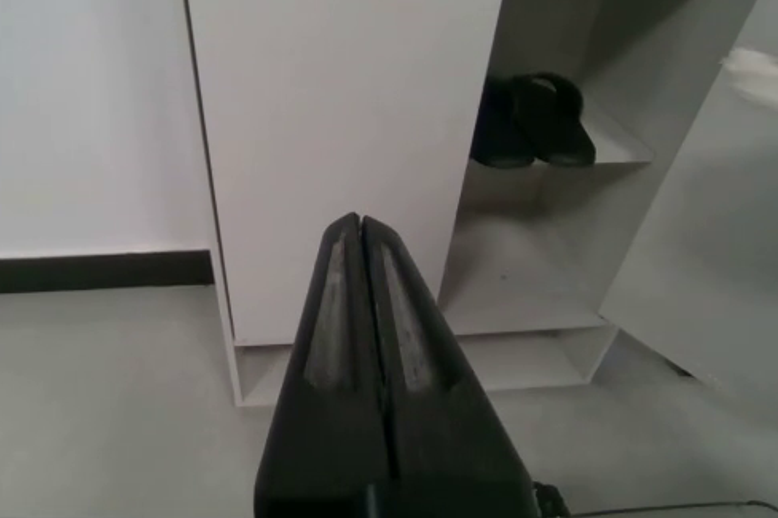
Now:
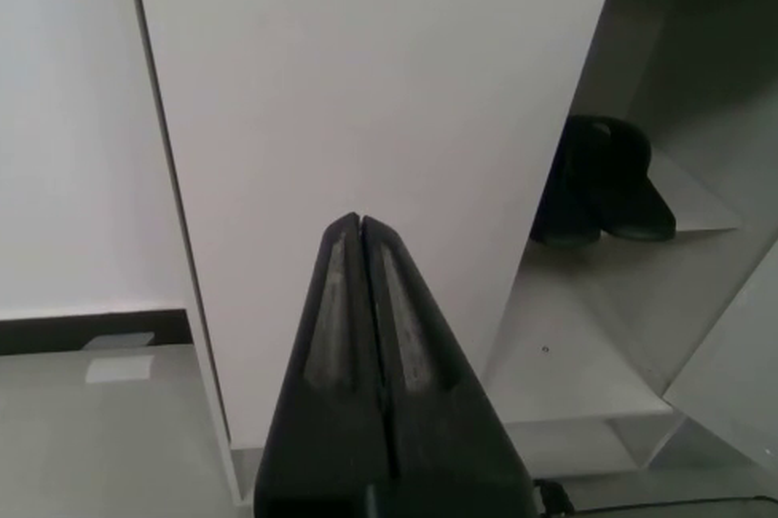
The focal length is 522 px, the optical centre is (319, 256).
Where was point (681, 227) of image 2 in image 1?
[603, 158]
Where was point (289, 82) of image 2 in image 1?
[280, 17]
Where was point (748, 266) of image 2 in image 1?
[657, 190]
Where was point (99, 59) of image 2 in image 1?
[125, 20]
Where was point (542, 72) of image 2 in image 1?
[471, 13]
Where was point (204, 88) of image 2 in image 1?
[217, 21]
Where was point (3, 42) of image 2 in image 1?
[46, 3]
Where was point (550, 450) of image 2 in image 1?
[507, 367]
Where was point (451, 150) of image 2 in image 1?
[405, 76]
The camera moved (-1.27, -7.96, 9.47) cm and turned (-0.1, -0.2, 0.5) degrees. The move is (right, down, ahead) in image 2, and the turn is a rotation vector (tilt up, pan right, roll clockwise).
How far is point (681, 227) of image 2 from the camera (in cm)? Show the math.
Same point in image 1: (603, 158)
Lens distortion: small
Corrected for the turn = (603, 158) rotated by (0.1, 0.2, -0.5) degrees = (605, 154)
Shift in x = 605 - 681 = -76 px
Pixels from centre = 605 - 319 = 286 px
Depth = (focal length · move right - pixels from centre · move ahead) / shift = (522 · (-1.27) - 286 · 9.47) / (-76) = (-662.94 - 2708.42) / (-76) = -3371.36 / (-76) = 44.4 cm
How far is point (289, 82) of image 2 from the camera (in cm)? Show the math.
Same point in image 1: (280, 17)
Lens distortion: small
Corrected for the turn = (280, 17) rotated by (0.1, 0.2, -0.5) degrees = (280, 16)
Shift in y = 16 - 82 = -66 px
Pixels from centre = 16 - 256 = -240 px
Depth = (focal length · move down - pixels from centre · move ahead) / shift = (522 · (-7.96) - (-240) · 9.47) / (-66) = (-4155.12 - (-2272.8)) / (-66) = -1882.32 / (-66) = 28.5 cm
